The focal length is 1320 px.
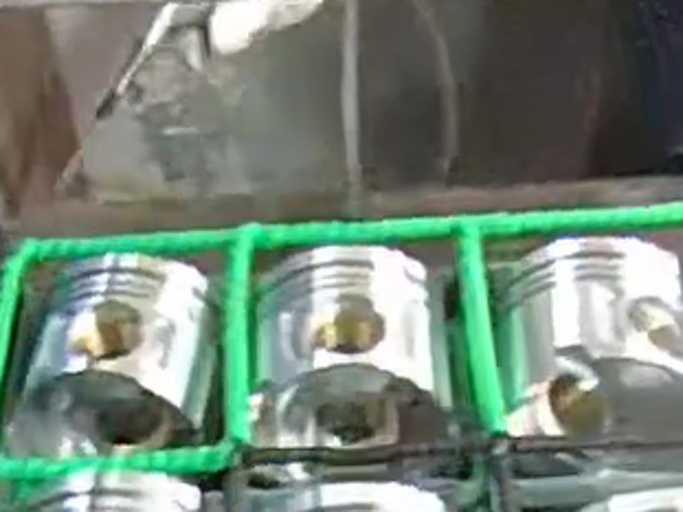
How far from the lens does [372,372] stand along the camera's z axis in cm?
68.9

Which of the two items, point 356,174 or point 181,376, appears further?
point 356,174

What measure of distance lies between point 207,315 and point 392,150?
0.493 meters

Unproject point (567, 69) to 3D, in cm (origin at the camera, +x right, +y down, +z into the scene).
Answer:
(18.2, -15.0, 108.4)

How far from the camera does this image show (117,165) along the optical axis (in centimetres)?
139.8

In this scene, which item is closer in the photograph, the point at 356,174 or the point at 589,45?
the point at 589,45

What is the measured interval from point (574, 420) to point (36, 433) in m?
0.300

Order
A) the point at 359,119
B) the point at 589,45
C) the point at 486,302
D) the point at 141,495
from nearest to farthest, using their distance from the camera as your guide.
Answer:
the point at 141,495 → the point at 486,302 → the point at 589,45 → the point at 359,119

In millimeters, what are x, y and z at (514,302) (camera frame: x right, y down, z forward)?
(93, 25, 714)

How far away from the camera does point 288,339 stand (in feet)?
2.244

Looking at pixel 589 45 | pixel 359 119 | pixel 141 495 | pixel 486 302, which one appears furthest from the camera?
pixel 359 119

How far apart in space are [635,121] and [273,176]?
1.566 feet

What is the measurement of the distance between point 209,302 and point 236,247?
0.037m

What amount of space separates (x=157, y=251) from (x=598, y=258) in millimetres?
247

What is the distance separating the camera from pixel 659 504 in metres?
0.621

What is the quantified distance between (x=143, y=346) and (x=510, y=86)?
0.519 m

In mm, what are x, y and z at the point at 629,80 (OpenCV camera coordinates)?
(230, -140, 1077)

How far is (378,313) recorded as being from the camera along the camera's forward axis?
2.259 feet

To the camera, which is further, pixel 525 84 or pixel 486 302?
pixel 525 84

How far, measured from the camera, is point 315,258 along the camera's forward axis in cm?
73.9

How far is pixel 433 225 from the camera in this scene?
0.749m

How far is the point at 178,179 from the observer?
1454mm

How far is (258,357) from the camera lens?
0.689 metres
